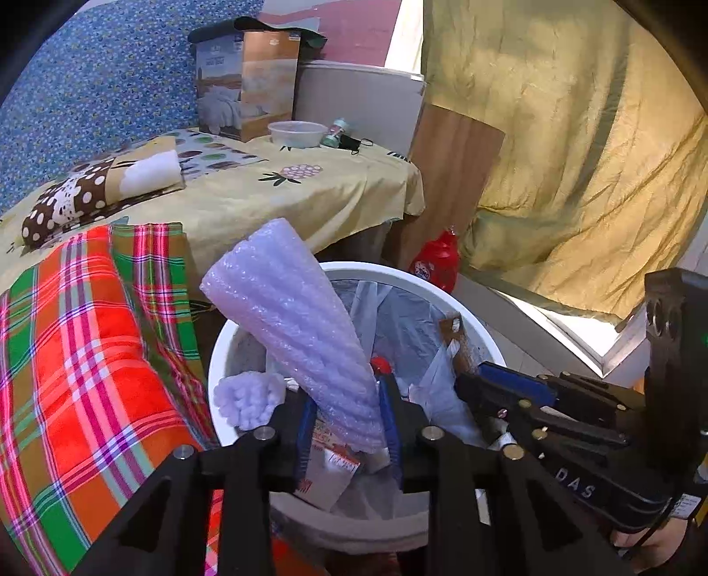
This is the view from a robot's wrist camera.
Question: From the camera, how far is the spot at pixel column 507, row 118?
Answer: 24.4 inches

Question: From the camera, how far is the spot at pixel column 255, row 193?
Answer: 20.7 inches

Question: From the camera, how far is the spot at pixel column 482, row 193?
Answer: 31.3 inches

Question: From the camera, how far is the spot at pixel column 323, row 330?
Answer: 3.4 inches

Question: From the camera, how far is the spot at pixel column 564, row 287?
Answer: 32.3 inches

Question: From the camera, how far is the spot at pixel column 147, row 260?
Answer: 12.6 inches

